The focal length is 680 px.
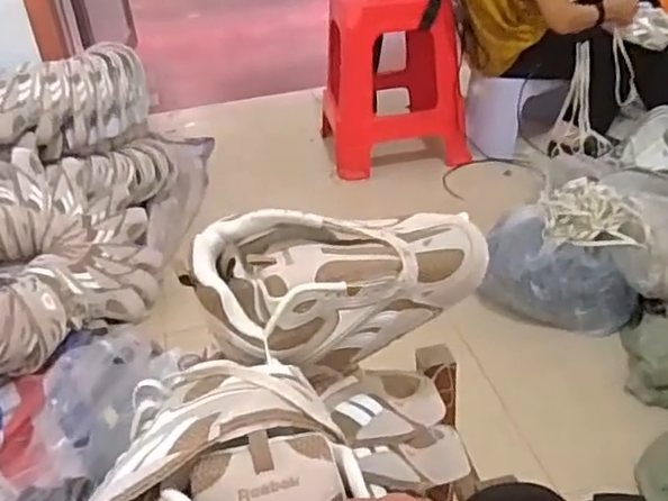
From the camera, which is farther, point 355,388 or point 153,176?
point 153,176

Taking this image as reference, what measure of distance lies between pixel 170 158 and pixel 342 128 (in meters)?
0.53

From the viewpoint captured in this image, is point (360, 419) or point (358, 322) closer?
point (358, 322)

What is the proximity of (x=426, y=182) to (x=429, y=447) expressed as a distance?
4.801 feet

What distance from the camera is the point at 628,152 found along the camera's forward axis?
1.89 meters

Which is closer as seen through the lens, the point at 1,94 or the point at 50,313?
the point at 50,313

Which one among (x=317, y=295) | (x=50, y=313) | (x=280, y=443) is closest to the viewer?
(x=280, y=443)

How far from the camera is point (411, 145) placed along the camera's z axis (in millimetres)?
2334

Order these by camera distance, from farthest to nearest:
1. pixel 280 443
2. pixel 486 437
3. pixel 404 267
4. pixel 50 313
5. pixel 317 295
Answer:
pixel 50 313 > pixel 486 437 > pixel 404 267 > pixel 317 295 > pixel 280 443

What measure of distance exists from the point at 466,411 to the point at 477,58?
1140mm

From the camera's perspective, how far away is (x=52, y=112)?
173.6 centimetres

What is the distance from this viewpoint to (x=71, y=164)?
1.60m

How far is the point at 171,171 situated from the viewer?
1.99m

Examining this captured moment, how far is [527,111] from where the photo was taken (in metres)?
2.19

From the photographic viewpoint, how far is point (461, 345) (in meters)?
1.40

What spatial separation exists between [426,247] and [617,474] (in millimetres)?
750

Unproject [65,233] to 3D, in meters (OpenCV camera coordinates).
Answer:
(-0.595, -0.039, 1.503)

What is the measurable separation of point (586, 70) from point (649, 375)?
3.554ft

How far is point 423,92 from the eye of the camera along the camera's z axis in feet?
7.86

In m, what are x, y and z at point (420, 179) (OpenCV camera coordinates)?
(0.261, -0.217, 2.058)

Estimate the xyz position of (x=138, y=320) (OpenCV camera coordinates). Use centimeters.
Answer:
(-44.0, 15.9, 152.8)

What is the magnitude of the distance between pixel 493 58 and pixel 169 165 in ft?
3.25

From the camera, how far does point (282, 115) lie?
2.59 meters
